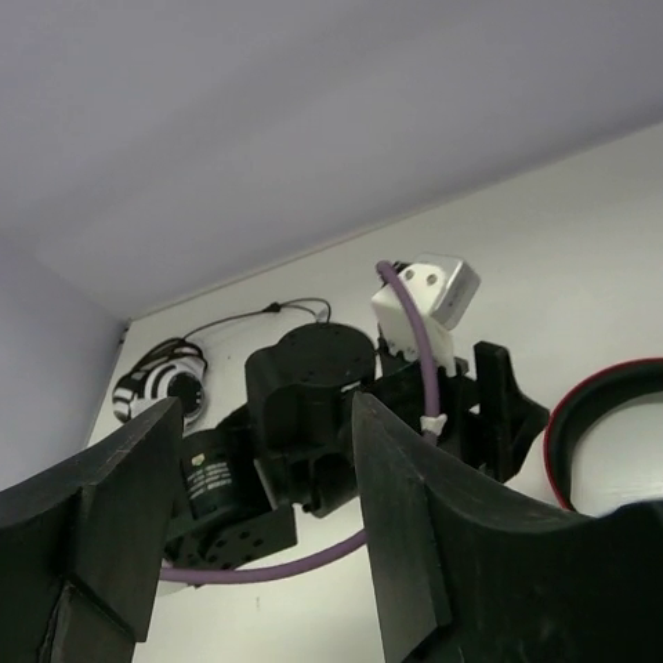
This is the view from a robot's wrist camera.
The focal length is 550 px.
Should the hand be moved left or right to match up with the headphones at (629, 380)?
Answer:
right
